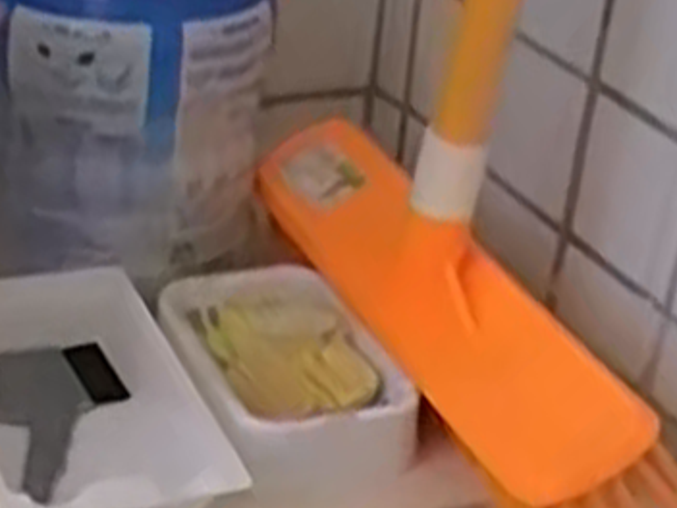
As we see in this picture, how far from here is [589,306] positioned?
2.513 feet

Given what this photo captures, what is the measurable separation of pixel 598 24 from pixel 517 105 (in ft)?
0.188

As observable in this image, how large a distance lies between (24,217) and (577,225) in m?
0.266

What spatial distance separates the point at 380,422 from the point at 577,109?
20.1 cm

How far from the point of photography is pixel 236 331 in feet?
2.244

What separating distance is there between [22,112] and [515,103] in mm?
238

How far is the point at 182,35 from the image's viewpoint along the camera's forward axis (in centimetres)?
66.7

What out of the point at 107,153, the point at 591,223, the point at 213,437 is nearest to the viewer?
the point at 213,437

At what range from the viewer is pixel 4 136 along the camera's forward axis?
719 mm

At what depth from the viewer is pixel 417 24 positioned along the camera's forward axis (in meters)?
0.892

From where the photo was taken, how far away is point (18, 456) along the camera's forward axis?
627mm

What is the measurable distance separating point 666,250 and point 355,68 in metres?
0.260

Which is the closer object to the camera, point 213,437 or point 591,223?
point 213,437

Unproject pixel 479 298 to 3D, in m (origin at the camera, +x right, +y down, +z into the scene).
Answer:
(0.059, 0.019, 0.662)

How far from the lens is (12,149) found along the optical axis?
71.6 centimetres

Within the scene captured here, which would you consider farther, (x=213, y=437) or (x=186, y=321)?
(x=186, y=321)

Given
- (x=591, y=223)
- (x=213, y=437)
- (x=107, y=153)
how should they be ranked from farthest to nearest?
1. (x=591, y=223)
2. (x=107, y=153)
3. (x=213, y=437)

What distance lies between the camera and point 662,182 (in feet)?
2.289

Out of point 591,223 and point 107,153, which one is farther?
point 591,223

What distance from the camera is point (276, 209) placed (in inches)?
30.23

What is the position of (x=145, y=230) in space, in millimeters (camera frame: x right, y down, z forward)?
(-88, -11, 699)

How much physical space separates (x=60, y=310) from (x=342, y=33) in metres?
0.273

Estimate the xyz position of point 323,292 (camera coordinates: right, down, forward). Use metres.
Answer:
(-0.007, 0.017, 0.678)
